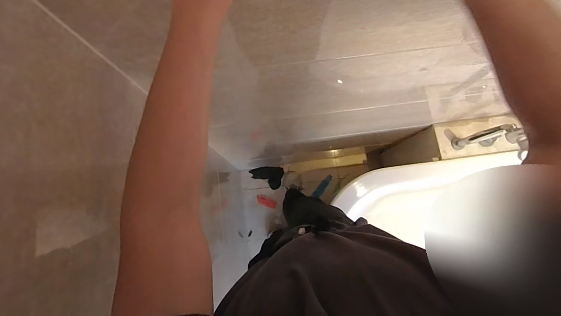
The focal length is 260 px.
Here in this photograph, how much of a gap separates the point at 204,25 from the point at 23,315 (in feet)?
0.97

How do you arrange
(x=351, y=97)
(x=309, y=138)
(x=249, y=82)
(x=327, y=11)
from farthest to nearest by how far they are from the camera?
(x=249, y=82) > (x=309, y=138) > (x=351, y=97) > (x=327, y=11)

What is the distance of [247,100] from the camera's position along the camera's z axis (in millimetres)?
1468

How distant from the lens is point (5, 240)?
0.21 meters

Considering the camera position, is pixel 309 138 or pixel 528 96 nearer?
pixel 528 96

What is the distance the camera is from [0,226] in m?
0.21

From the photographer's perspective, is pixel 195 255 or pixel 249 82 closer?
pixel 195 255

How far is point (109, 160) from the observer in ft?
1.18

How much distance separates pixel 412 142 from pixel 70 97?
4.089 ft

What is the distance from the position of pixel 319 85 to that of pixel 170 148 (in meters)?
0.41

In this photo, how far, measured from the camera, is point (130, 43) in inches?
16.09

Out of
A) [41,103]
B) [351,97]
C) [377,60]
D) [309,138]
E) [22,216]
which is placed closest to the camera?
[22,216]

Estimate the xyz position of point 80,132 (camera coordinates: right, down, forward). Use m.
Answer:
(-0.241, -0.030, 0.315)

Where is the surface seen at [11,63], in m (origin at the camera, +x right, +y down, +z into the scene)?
(-0.246, -0.086, 0.239)

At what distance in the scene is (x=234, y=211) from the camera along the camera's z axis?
141.5 centimetres

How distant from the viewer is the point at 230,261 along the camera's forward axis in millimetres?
1337

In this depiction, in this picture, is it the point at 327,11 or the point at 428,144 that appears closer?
the point at 327,11

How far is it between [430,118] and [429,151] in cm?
12.9

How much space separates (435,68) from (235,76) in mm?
1062

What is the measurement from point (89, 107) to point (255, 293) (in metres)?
0.31

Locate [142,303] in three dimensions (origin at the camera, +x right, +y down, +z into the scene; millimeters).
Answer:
(-129, 137, 246)

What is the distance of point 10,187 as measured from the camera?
22.5 cm

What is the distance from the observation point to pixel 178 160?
263 mm
